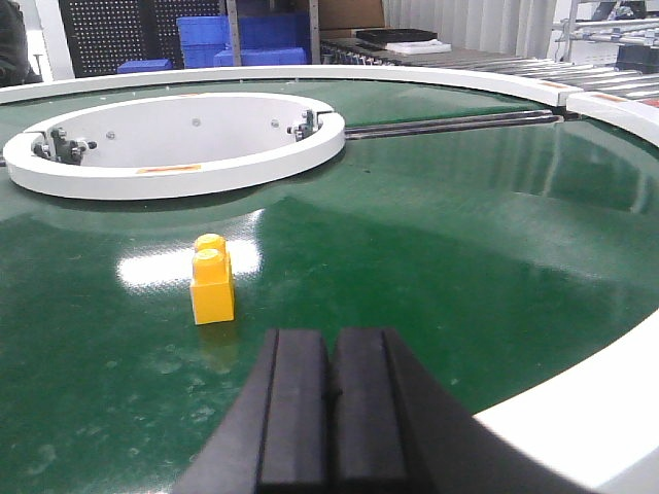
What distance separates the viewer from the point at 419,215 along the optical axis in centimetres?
61.4

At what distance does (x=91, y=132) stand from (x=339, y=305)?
0.876 m

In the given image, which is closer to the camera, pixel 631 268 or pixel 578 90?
pixel 631 268

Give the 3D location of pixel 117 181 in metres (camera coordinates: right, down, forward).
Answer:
(-0.275, -0.064, 0.670)

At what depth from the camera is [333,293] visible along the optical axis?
0.460 m

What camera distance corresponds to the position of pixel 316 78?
1.700 metres

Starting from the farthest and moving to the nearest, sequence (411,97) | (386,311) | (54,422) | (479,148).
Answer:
(411,97), (479,148), (386,311), (54,422)

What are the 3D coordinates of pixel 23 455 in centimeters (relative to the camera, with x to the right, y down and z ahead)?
(-18.5, 13.7, 31.1)

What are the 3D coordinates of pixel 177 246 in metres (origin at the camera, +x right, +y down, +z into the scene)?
(-0.166, 0.018, 0.564)

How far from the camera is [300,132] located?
1.079 m

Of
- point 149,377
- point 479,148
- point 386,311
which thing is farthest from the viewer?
point 479,148

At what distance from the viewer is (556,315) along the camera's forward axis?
41.9 cm

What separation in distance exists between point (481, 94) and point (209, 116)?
69.8cm

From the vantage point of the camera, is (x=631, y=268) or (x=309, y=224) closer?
(x=631, y=268)

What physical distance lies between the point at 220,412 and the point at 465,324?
0.201 m

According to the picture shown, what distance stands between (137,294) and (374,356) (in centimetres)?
41.2

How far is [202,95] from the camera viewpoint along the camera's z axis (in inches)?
49.01

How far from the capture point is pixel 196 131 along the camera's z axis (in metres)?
1.251

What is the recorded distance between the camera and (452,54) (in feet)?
8.359

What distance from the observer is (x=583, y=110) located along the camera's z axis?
1041 millimetres

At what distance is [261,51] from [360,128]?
5.838 ft

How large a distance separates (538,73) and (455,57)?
0.747 metres

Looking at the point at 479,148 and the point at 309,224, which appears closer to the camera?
the point at 309,224
